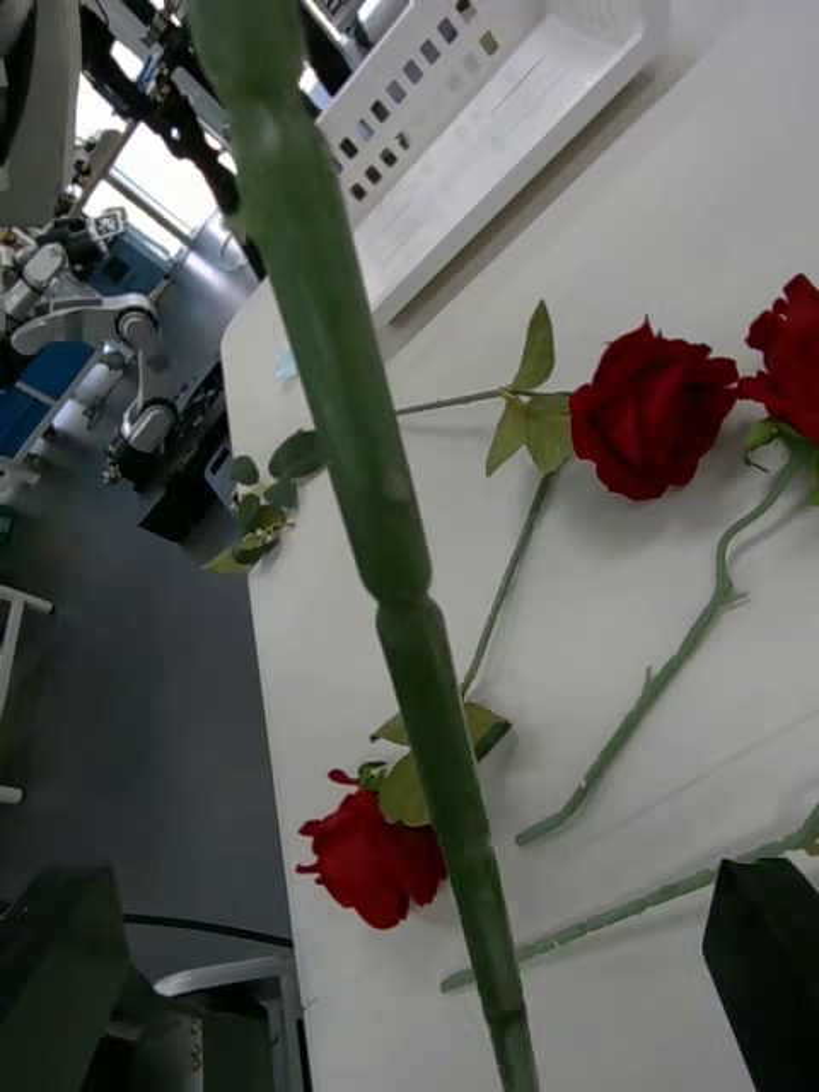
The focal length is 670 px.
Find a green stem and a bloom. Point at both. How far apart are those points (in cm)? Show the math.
Green stem: at (724, 589), depth ~ 32.4 cm
Bloom: at (357, 855), depth ~ 33.7 cm
Difference in the image plane ~ 22.4 cm
Depth difference = 33.7 - 32.4 = 1.3 cm
Straight-line distance = sqrt(difference in the image plane**2 + depth difference**2) = sqrt(22.4**2 + 1.3**2) = 22.4 cm
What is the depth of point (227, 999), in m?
0.59
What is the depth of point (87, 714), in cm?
254.7
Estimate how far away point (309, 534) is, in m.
0.60
